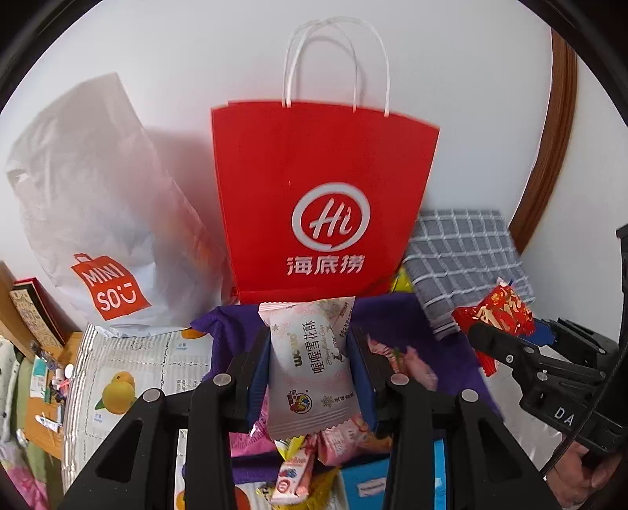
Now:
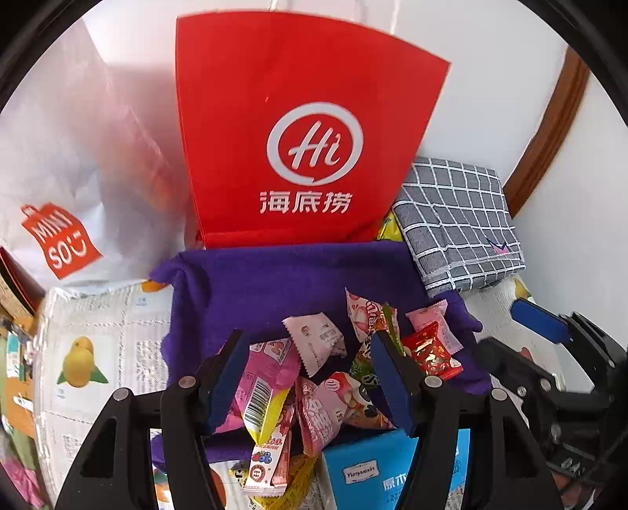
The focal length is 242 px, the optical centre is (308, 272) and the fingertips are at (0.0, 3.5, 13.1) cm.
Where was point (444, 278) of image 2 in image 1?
[450, 322]
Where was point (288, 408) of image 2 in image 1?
[312, 436]
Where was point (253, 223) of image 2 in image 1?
[282, 283]
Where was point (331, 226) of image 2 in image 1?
[349, 284]
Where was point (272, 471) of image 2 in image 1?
[296, 484]
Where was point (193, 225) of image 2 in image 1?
[229, 284]
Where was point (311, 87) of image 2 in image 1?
[324, 170]
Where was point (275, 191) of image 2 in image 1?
[300, 256]
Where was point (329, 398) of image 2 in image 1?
[343, 422]
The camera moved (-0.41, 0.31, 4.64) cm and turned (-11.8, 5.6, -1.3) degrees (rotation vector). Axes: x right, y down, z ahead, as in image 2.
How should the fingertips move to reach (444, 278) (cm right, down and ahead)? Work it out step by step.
In image 1: (450, 322)
Lens distortion: too large to triangulate
Estimated depth: about 26.2 cm
Right of the camera: about 16.5 cm
Down from the camera: about 0.7 cm
From the fingertips = (right, down, depth) - fingertips = (16.5, 0.7, 26.2) - (0.0, 3.5, 13.1) = (16.5, -2.8, 13.1) cm
Would the fingertips close on that exact spot? no
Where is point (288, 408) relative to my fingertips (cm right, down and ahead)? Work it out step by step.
In image 1: (312, 436)
Lens distortion: too large to triangulate
Estimated depth: about 15.8 cm
Right of the camera: about -1.5 cm
Down from the camera: about 10.1 cm
From the fingertips = (right, down, depth) - fingertips = (-1.5, 10.1, 15.8) - (0.0, 3.5, 13.1) = (-1.5, 6.6, 2.7) cm
Would the fingertips close on that exact spot? no
